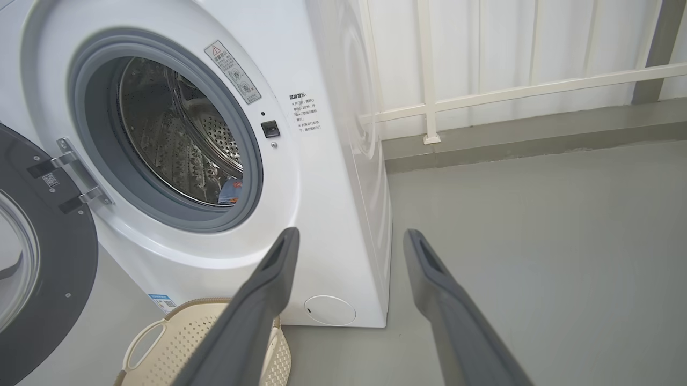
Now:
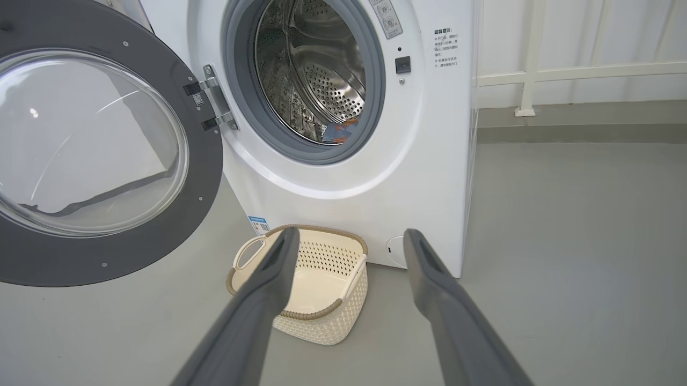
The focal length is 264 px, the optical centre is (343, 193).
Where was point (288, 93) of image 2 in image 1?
[184, 148]
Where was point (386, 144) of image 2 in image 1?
[275, 207]
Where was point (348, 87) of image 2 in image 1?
hidden
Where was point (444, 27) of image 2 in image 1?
[298, 92]
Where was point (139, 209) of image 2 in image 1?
out of view
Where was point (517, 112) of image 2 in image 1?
[425, 140]
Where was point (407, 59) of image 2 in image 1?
[273, 123]
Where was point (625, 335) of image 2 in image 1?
[540, 364]
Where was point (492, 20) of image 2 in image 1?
[389, 59]
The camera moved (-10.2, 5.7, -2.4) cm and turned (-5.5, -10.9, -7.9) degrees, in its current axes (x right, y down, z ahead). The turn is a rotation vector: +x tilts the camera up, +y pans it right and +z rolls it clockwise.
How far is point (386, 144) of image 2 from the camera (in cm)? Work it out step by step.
In image 1: (275, 207)
Lens distortion: small
Without the rotation = (275, 207) rotated by (5.5, 10.9, 7.9) degrees = (327, 176)
Parallax in x = 327 - 386 = -59 px
Pixels from centre = 327 - 343 = -16 px
Depth = (focal length × move right - pixels from centre × move ahead) / parallax = (264 × (-10.2) - (-16) × (-2.4)) / (-59) = (-2692.8 - 38.4) / (-59) = -2731.2 / (-59) = 46.3 cm
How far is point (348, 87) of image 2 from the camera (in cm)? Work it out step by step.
In image 1: hidden, so can't triangulate
Depth by eye ≈ 74.3 cm
